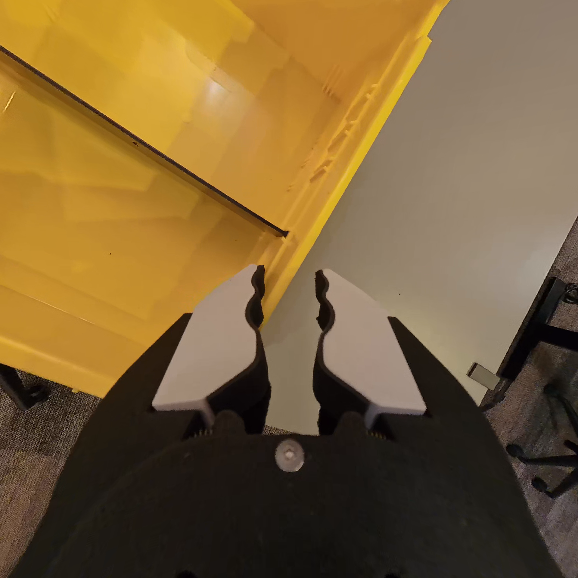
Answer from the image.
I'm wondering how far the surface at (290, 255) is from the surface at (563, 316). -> Approximately 1897 mm
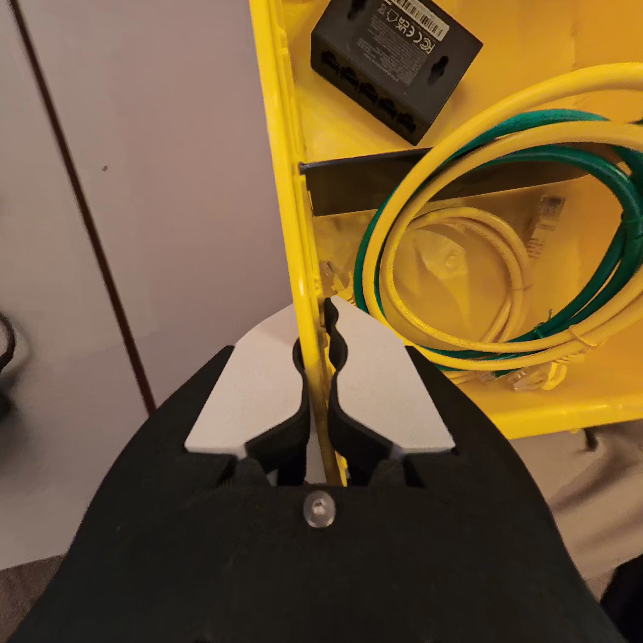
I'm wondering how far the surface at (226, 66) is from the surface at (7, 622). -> Approximately 1782 mm
